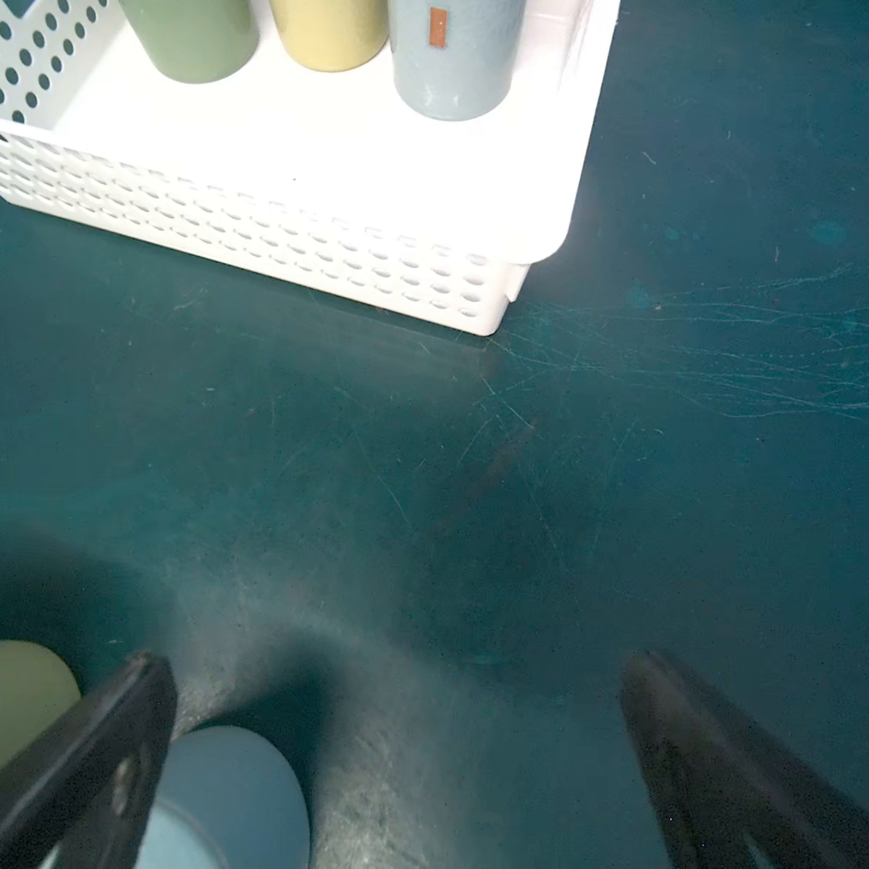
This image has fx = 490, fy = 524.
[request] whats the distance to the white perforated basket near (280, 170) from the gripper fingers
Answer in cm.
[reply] 30.0 cm
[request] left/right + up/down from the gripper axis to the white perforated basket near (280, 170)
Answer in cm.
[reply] left by 7.1 cm, up by 8.0 cm
